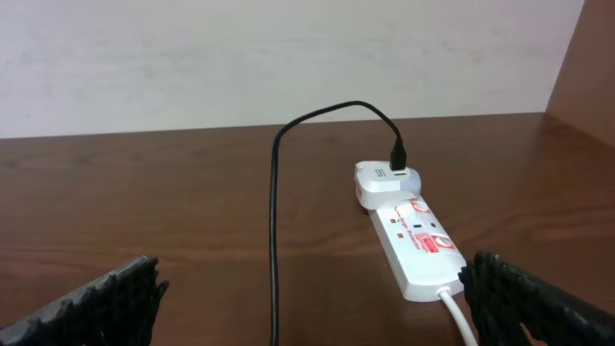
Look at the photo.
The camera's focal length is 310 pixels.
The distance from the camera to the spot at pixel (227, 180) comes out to 47.0 cm.
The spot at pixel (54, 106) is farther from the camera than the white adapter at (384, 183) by 23.1 cm.
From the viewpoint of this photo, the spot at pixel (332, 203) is 40.8 cm away.
